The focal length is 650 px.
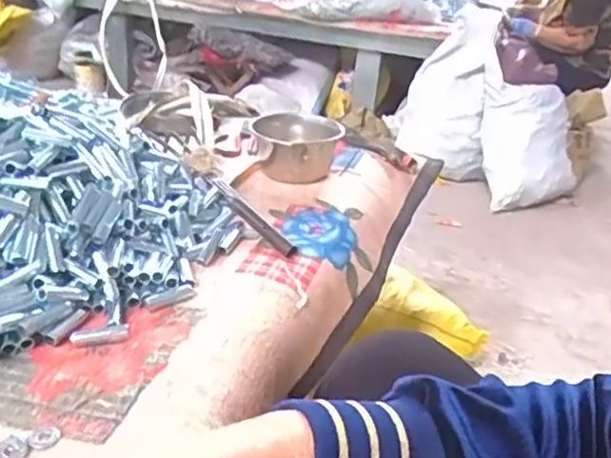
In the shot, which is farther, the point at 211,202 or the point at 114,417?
the point at 211,202

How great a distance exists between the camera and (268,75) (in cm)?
252.4

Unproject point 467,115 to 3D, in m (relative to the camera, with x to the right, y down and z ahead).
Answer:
(0.583, -0.408, 2.318)

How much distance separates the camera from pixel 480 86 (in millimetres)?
2272

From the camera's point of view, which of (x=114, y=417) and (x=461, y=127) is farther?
(x=461, y=127)

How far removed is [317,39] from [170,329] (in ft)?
7.47

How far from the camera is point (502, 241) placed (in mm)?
1972

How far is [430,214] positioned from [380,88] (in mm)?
860

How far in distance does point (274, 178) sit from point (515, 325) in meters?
0.97

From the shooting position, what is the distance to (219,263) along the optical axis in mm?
633

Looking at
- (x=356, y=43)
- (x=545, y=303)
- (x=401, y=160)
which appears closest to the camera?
(x=401, y=160)

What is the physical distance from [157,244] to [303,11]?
2110 mm

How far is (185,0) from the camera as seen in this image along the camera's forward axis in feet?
8.61

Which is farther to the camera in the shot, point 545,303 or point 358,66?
point 358,66

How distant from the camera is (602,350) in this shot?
4.841ft

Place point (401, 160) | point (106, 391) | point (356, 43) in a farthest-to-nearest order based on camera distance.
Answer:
1. point (356, 43)
2. point (401, 160)
3. point (106, 391)

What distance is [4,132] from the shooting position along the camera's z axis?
598 millimetres

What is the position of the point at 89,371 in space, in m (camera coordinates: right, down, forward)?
(-0.159, 0.105, 0.477)

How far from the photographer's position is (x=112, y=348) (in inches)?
19.73

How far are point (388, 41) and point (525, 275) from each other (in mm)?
1205

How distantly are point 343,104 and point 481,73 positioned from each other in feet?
1.92

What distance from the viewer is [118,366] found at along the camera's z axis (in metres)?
0.48

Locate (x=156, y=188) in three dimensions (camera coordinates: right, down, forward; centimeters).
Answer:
(-15.5, -4.2, 67.0)
